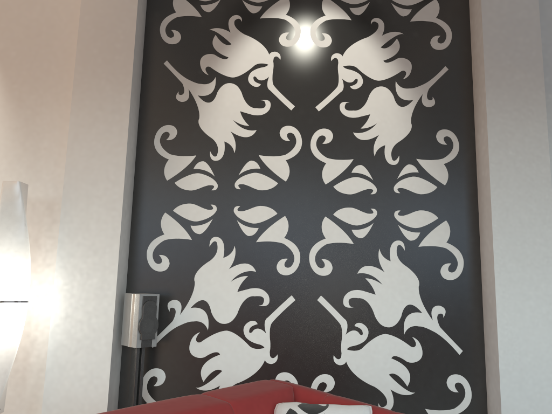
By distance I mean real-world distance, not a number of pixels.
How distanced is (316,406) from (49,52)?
3.09 meters

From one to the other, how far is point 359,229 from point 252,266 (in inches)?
30.6

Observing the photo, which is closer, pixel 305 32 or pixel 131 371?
pixel 131 371

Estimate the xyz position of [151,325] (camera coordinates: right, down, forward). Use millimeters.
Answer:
(-775, 735, 2970)

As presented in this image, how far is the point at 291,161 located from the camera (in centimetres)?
337

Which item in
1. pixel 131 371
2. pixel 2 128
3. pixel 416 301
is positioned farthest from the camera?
pixel 2 128

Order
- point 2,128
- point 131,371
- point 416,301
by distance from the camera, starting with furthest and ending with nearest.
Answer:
point 2,128 → point 416,301 → point 131,371

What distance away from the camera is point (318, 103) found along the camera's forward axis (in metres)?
3.43

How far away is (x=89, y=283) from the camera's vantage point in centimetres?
304

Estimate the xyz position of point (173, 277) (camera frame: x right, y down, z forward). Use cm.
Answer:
(-70, 48, 324)

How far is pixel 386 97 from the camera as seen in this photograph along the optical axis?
11.3 ft

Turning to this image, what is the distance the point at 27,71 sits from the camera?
11.4 feet

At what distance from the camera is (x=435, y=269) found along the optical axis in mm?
3242

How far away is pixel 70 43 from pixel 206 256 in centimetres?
187

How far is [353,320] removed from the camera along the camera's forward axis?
3191mm

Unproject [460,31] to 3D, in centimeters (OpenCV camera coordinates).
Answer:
(135, -129, 352)

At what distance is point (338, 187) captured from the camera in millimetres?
3336

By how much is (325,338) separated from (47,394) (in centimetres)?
177

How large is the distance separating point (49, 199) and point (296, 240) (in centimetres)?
174

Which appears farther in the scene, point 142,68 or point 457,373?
point 142,68

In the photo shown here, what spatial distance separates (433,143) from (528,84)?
719 mm

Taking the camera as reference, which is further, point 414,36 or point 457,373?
point 414,36

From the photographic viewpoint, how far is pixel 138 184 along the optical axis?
11.0 feet
